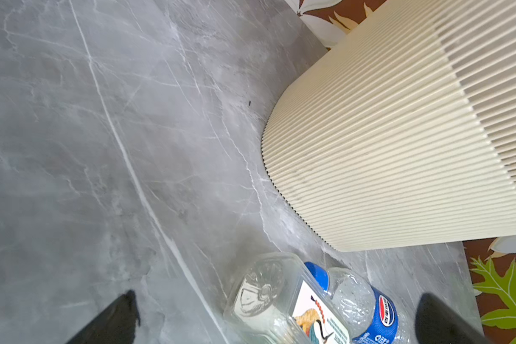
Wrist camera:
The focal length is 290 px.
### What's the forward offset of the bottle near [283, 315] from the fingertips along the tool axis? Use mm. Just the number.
64

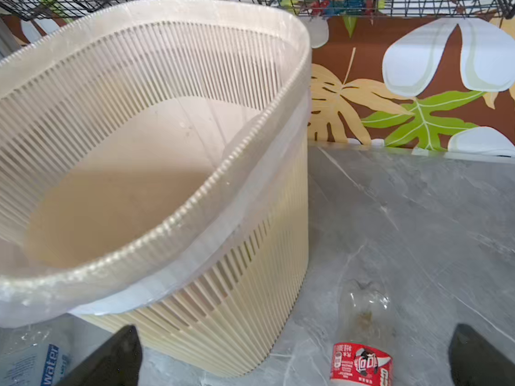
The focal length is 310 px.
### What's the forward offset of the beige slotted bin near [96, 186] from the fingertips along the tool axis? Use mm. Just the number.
224

